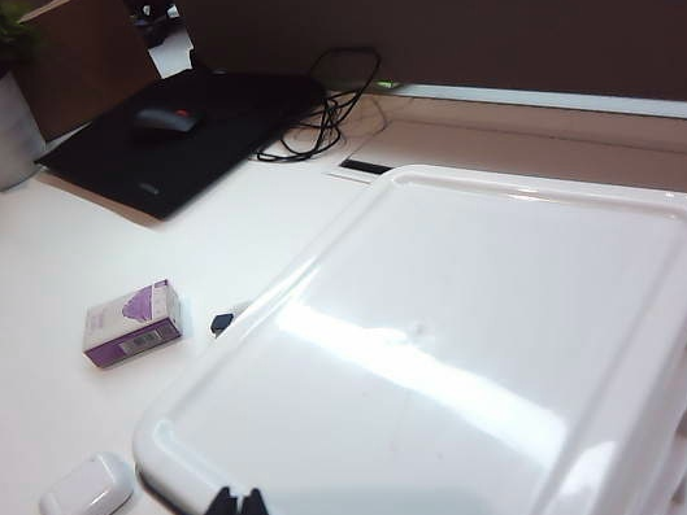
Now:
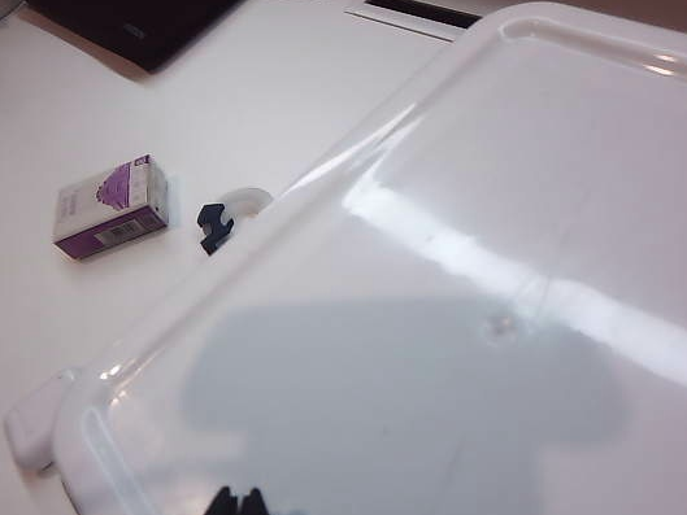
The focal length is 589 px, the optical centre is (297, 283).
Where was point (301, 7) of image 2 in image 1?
[287, 170]
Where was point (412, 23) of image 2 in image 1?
[375, 180]
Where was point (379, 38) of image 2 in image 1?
[351, 190]
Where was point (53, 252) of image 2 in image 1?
[83, 361]
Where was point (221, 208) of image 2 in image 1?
[231, 317]
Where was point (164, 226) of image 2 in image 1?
[178, 336]
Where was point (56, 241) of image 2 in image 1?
[86, 351]
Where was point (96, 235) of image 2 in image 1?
[121, 344]
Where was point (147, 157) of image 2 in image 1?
[165, 281]
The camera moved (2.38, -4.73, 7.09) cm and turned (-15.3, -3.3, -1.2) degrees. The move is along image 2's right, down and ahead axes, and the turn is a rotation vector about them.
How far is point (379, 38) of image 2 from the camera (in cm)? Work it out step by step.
Match in image 1: (351, 190)
Lens distortion: small
Corrected for the turn = (351, 190) rotated by (15.3, 3.3, 1.2) degrees = (396, 18)
Disparity in y = 18 − 38 = -20 px
Pixels from centre = 18 − 283 = -265 px
Depth = (focal length × move down − pixels from centre × move ahead) ÷ disparity = (589 × (-4.73) − (-265) × 7.09) ÷ (-20) = (-2785.97 − (-1878.85)) ÷ (-20) = -907.12 ÷ (-20) = 45.4 cm
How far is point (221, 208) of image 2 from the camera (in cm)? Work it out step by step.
Match in image 1: (231, 317)
Lens distortion: small
Corrected for the turn = (231, 317) rotated by (15.3, 3.3, 1.2) degrees = (265, 157)
Disparity in y = 157 − 208 = -51 px
Pixels from centre = 157 − 283 = -126 px
Depth = (focal length × move down − pixels from centre × move ahead) ÷ disparity = (589 × (-4.73) − (-126) × 7.09) ÷ (-51) = (-2785.97 − (-893.34)) ÷ (-51) = -1892.63 ÷ (-51) = 37.1 cm
